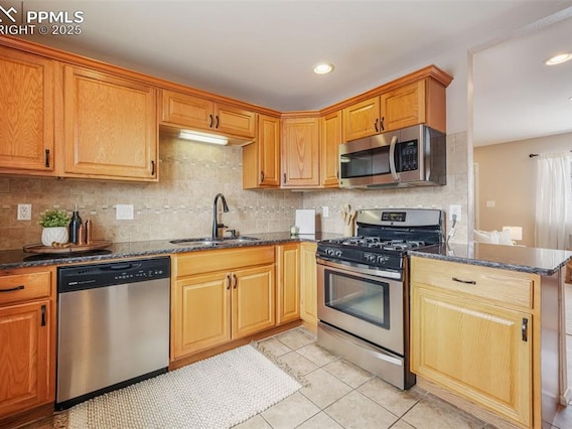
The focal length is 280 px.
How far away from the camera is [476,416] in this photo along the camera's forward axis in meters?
1.61

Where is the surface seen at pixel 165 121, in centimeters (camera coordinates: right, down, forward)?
(-96, -74, 222)

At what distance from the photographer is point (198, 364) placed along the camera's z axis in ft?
7.06

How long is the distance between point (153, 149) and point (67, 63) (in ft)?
2.37

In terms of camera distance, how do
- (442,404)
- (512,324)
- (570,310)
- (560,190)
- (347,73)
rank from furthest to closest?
(560,190) > (570,310) > (347,73) > (442,404) > (512,324)

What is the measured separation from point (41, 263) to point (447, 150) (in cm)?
284

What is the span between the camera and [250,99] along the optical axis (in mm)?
3085

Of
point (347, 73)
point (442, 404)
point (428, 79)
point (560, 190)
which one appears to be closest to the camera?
point (442, 404)

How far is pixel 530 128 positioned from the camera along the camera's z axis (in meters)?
4.77

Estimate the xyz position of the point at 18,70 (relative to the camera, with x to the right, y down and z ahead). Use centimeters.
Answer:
(-163, -88, 168)

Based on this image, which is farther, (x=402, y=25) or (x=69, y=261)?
(x=402, y=25)

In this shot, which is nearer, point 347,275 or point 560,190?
point 347,275

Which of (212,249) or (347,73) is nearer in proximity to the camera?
(212,249)

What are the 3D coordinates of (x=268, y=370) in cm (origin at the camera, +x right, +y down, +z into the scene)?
(-13, 114, 206)

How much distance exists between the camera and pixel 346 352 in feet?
7.14

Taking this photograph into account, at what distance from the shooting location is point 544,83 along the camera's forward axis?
9.83ft

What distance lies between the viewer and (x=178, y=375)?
1995 millimetres

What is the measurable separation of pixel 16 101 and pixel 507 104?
16.0ft

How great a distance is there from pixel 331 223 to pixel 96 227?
7.55 ft

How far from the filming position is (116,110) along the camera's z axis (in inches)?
79.5

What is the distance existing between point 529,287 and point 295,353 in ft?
5.36

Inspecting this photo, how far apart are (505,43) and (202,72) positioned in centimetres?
239

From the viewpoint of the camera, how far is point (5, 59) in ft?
5.40
